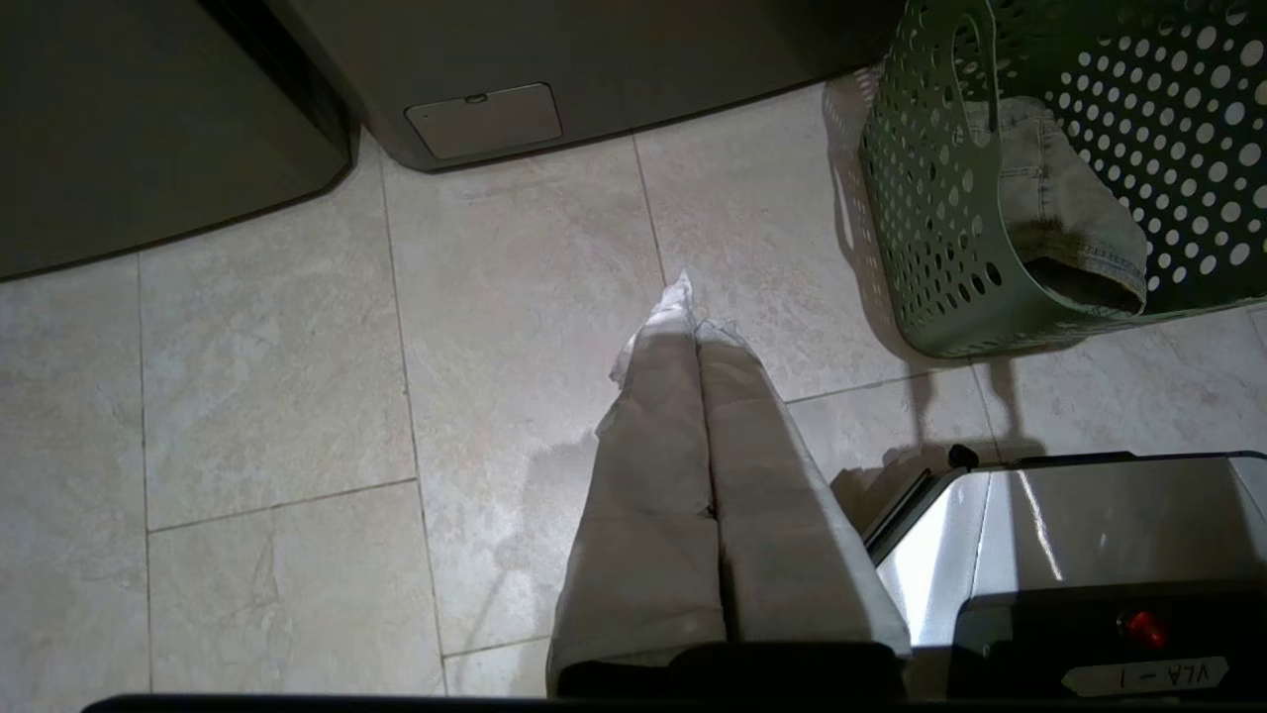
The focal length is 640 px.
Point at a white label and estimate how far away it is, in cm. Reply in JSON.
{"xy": [1185, 674], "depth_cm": 43.5}
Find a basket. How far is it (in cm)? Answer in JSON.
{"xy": [1145, 67], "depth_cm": 59.1}
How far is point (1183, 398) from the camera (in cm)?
69.4
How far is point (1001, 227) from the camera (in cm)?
44.5
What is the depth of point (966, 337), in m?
0.579
